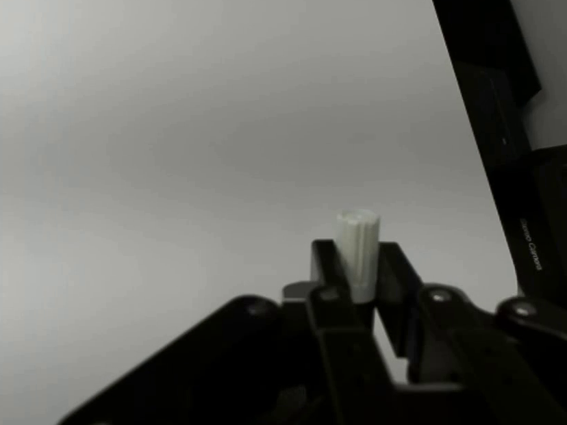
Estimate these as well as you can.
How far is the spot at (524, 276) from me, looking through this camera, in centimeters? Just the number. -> 68.8
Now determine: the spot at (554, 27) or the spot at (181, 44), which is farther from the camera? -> spot at (554, 27)
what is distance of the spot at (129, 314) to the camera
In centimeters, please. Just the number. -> 34.7
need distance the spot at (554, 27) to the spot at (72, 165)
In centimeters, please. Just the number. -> 77.7
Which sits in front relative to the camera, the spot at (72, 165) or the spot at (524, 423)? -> spot at (524, 423)
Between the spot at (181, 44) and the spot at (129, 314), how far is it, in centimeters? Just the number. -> 26.3
